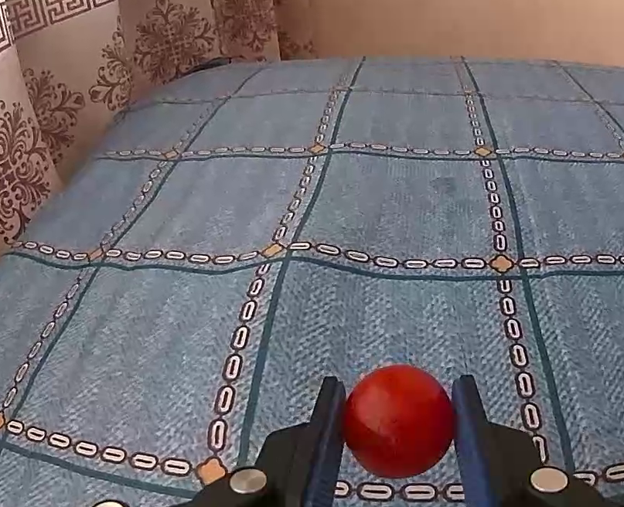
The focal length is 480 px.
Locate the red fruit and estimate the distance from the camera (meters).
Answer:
(399,420), 0.105 meters

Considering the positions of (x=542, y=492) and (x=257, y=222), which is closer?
(x=542, y=492)

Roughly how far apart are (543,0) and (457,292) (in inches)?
43.55

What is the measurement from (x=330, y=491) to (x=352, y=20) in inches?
48.61

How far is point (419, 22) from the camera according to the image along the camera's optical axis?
3.589ft

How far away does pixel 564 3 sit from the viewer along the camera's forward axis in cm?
95.7

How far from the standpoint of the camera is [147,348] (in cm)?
22.5

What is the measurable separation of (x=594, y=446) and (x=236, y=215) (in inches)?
9.53

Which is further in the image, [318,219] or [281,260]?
[318,219]

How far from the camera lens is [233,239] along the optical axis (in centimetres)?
28.6

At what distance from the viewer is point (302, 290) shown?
24.0 centimetres

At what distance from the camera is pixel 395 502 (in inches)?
6.05

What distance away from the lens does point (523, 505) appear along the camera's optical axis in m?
0.07

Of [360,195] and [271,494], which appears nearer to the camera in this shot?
[271,494]

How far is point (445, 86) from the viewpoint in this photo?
454 mm

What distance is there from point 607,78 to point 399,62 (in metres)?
0.26

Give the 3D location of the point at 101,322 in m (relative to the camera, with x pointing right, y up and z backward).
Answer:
(-0.118, -0.036, -0.244)

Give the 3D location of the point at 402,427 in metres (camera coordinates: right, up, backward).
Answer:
(0.020, -0.041, -0.105)
